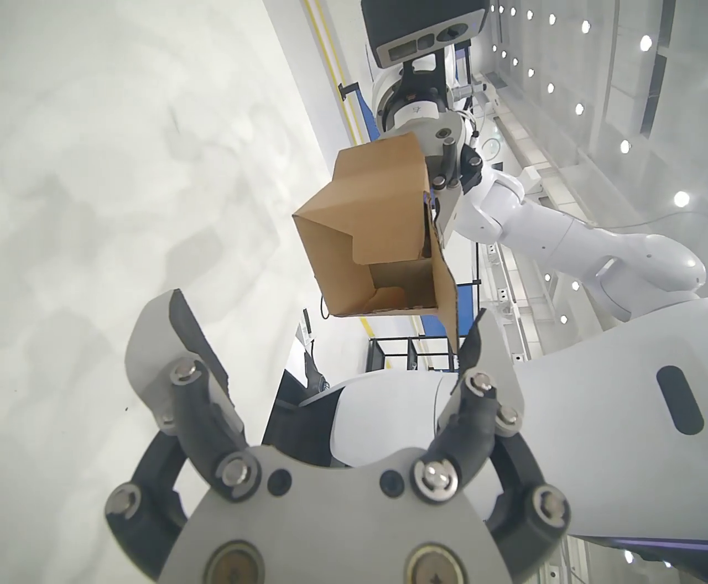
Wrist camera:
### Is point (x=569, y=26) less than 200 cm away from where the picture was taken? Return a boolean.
false

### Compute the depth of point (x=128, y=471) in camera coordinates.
The camera is 18.9 cm from point (x=128, y=471).

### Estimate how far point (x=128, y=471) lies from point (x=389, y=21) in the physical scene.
About 34.6 cm.

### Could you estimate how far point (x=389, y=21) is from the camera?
13.7 cm.

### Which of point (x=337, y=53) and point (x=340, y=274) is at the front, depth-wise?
Point (x=340, y=274).

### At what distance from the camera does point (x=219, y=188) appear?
Close to 30.2 cm.

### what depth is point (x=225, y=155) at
The depth is 31.4 cm.

